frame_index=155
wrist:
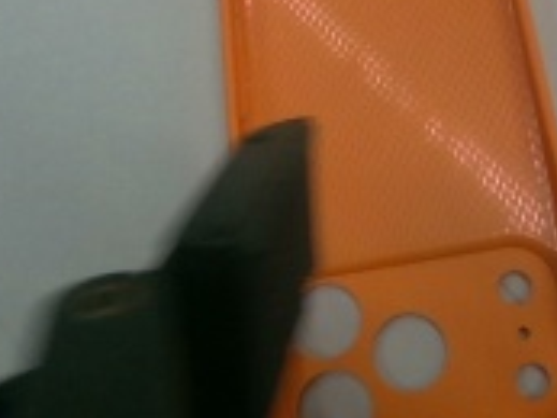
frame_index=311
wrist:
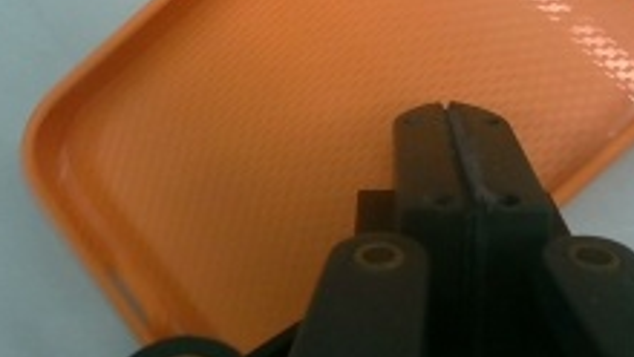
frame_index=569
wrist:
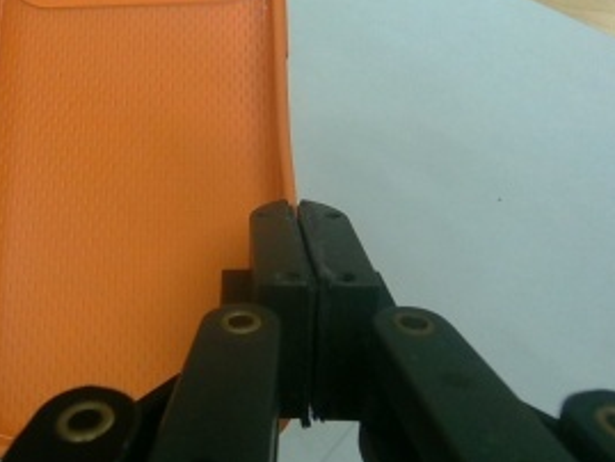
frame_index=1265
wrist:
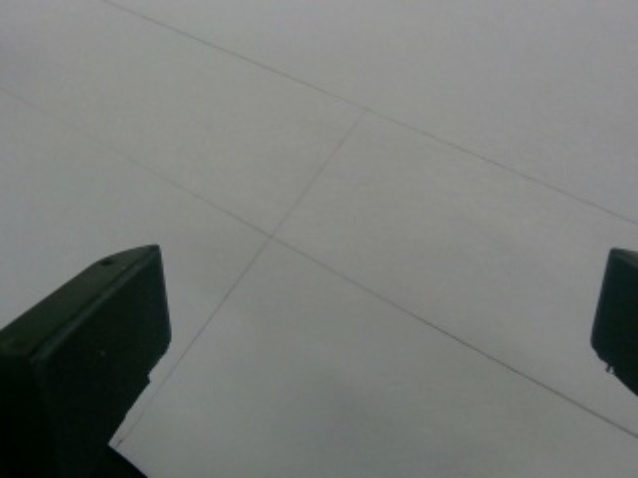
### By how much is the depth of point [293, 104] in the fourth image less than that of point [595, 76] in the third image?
9.0 cm

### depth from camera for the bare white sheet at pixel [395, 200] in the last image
roughly 21.5 cm

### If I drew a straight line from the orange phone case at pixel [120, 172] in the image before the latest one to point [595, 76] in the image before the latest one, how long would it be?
roughly 33.5 cm

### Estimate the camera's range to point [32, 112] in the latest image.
roughly 26.2 cm

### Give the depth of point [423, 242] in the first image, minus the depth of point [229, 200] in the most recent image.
-6.3 cm

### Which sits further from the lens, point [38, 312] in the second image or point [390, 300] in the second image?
point [38, 312] in the second image

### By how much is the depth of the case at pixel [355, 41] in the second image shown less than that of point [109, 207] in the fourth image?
11.1 cm

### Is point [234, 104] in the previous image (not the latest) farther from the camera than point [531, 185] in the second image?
yes

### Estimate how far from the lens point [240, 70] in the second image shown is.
roughly 12.2 cm

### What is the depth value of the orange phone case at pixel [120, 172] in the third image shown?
roughly 10.3 cm

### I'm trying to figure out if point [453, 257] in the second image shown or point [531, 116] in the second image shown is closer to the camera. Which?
point [453, 257] in the second image shown

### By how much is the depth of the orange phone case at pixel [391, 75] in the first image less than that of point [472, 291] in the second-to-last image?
7.8 cm

